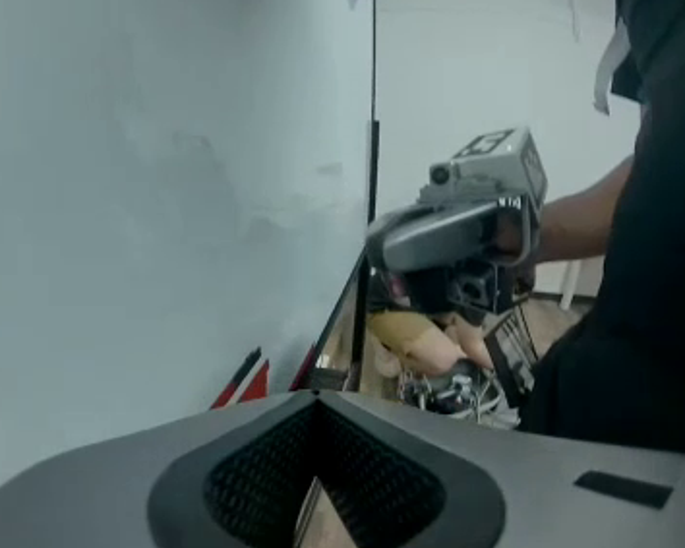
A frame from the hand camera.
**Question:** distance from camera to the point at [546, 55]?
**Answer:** 1495 mm

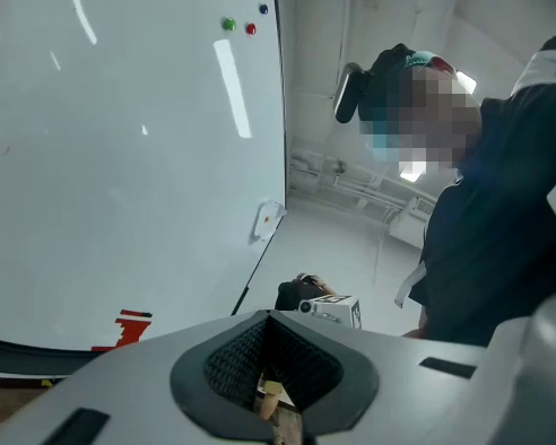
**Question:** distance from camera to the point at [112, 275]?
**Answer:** 203 mm

